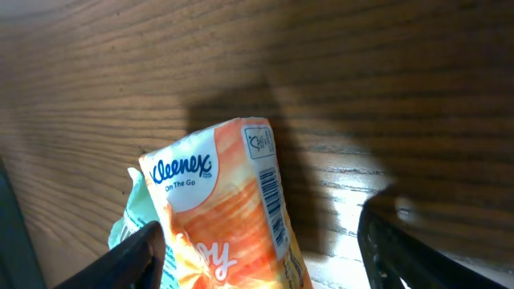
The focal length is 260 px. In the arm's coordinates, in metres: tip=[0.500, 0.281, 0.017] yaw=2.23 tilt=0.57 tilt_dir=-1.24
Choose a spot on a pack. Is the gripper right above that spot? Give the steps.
Pack: at (273, 265)
Going straight down, the gripper lands at: (254, 239)
Offset right in the image: about 0.013 m
Offset up in the image: about 0.002 m
Image right, in the arm's axes = (cos(yaw), sin(yaw)) = (cos(2.23), sin(2.23)) = (-0.612, 0.790)
Image up, in the arm's axes = (-sin(yaw), cos(yaw)) = (-0.790, -0.612)
Move = offset right * image right + offset up * image up = 0.013 * (-0.612, 0.790) + 0.002 * (-0.790, -0.612) = (-0.010, 0.009) m
New position = tip + move = (0.500, 0.281) + (-0.010, 0.009) = (0.490, 0.290) m
Length of the move = sqrt((-0.010)^2 + 0.009^2) = 0.013 m
Lined up (within 0.02 m)? 0.013 < 0.02, so yes
